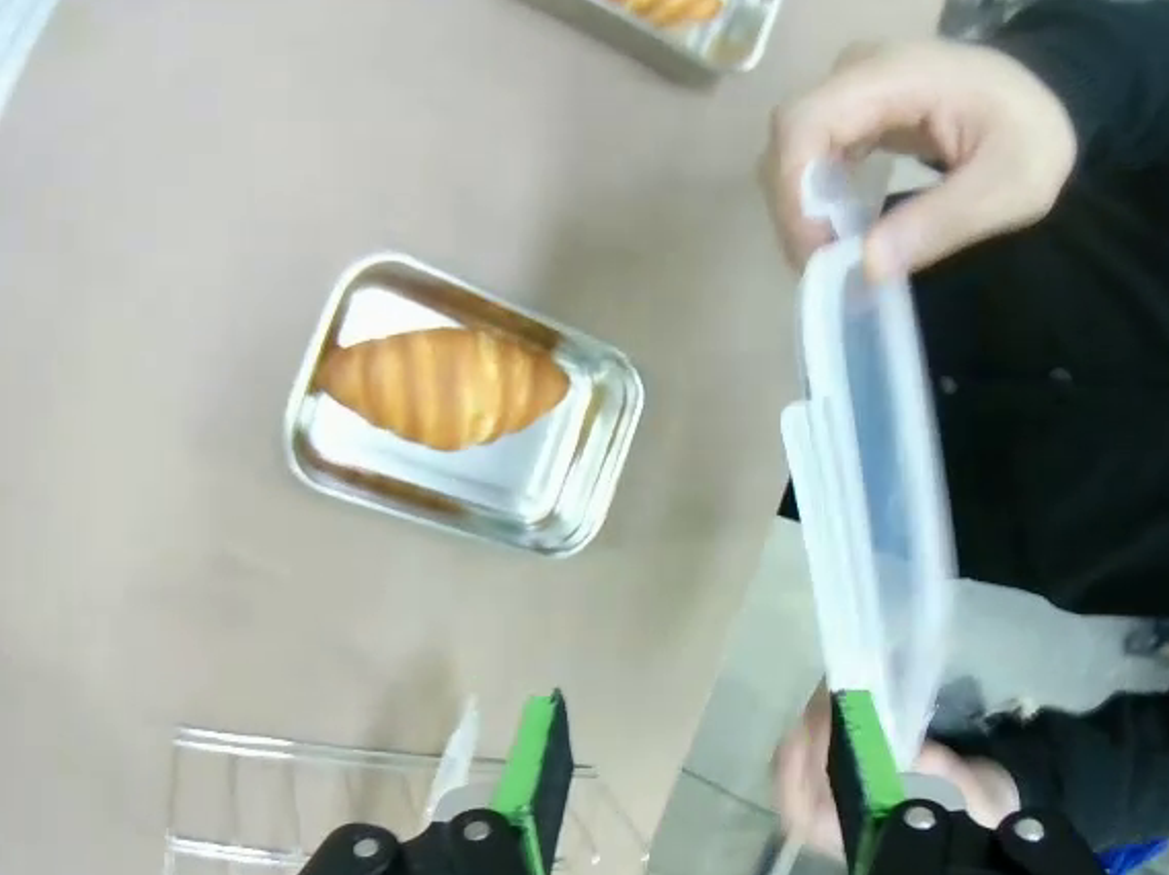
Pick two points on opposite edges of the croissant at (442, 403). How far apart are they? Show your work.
Real span ≈ 6.6 cm
Edges: (442, 329), (442, 448)
Span in the image = 448 - 329 = 119 px
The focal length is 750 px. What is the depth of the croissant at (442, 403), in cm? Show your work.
Depth = focal length · real span / span in the image = 750 · 6.6 / 119 = 41.6 cm
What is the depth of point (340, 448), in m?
0.409
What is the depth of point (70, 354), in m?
0.320
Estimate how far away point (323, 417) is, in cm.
40.0
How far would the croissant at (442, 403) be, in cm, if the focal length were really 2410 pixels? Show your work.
Depth = focal length · real span / span in the image = 2410 · 6.6 / 119 = 133.7 cm
